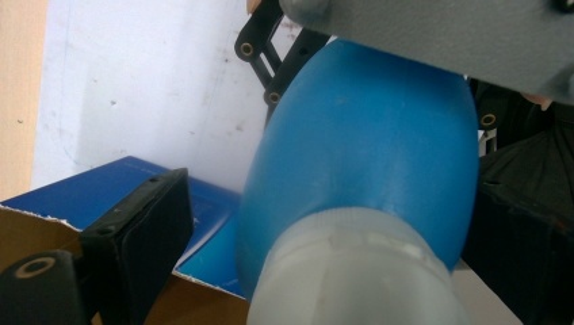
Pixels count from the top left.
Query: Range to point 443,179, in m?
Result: Depth: 0.069 m.
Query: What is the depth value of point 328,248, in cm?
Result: Somewhere near 5.3 cm.
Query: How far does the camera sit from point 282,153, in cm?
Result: Depth: 7.5 cm.
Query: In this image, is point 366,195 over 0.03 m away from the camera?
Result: yes
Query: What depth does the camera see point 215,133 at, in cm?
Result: The camera is 35.1 cm from point 215,133.
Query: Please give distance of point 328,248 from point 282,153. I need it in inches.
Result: The distance is about 1.2 in.
